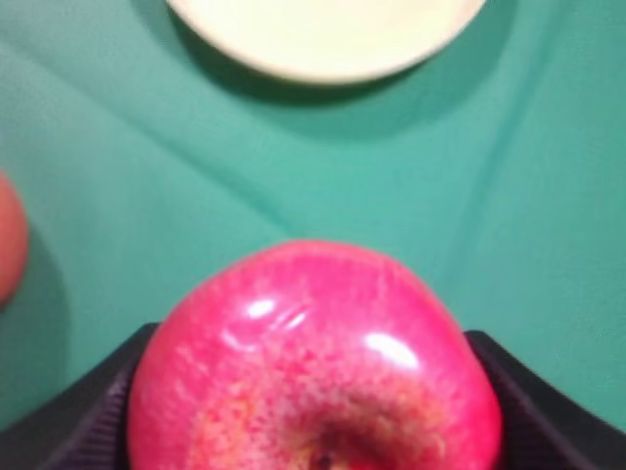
sensor-to-pixel column 600, row 385 distance: 9.3 in
estimated depth of pixel column 550, row 405: 3.3 in
pixel column 161, row 126 range from camera: 9.7 in
pixel column 517, row 231 ↔ pixel column 550, row 405 distance: 7.1 in
camera-to-pixel column 517, row 231 distance: 9.8 in
